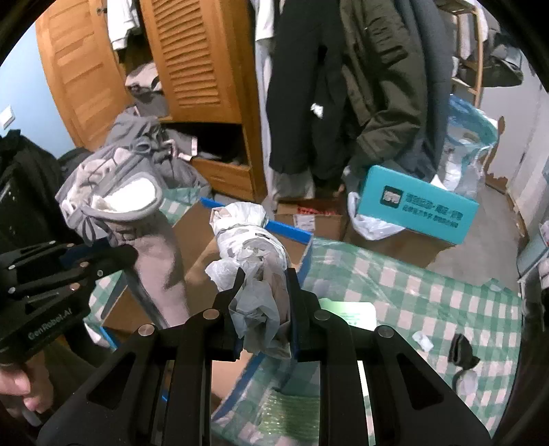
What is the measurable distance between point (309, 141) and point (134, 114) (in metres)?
0.803

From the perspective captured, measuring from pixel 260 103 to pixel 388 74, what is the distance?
40.0 centimetres

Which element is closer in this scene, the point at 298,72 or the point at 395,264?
the point at 395,264

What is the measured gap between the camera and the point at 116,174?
50.3 cm

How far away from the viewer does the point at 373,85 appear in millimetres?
424

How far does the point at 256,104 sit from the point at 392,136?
0.508 metres

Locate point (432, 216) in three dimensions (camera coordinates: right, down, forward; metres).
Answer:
(0.427, -0.014, 0.420)

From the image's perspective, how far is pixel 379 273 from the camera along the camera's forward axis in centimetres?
35.3

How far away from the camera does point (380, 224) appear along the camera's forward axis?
492mm

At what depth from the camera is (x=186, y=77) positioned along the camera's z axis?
61.7 cm

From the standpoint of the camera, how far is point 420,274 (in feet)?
1.077

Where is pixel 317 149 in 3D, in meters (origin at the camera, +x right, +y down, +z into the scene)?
(0.143, -0.199, 0.549)

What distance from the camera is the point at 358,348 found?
63 millimetres

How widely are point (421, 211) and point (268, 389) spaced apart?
0.513 metres

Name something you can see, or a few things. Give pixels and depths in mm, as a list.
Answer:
- wooden wardrobe (192,58): 543 mm
- teal box (415,202): 429 mm
- crumpled grey-white plastic bag (247,240): 140 mm
- green-checked cloth (412,285): 325 mm

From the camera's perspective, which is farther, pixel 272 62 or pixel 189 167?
pixel 189 167

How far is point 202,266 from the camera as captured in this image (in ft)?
1.372

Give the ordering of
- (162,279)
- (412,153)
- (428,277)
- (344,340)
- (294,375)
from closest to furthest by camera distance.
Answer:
1. (344,340)
2. (162,279)
3. (294,375)
4. (428,277)
5. (412,153)
